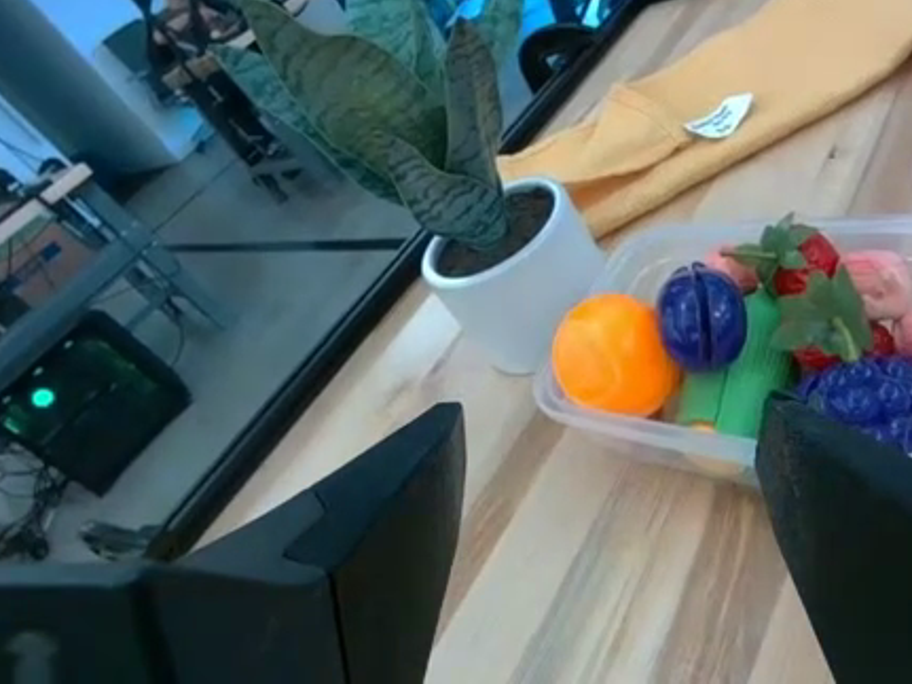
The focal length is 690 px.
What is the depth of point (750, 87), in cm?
50.6
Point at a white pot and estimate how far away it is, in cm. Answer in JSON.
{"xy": [508, 303], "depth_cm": 36.9}
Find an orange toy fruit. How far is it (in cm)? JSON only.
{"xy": [616, 375], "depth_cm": 27.7}
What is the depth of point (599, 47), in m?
0.719
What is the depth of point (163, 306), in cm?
328.6
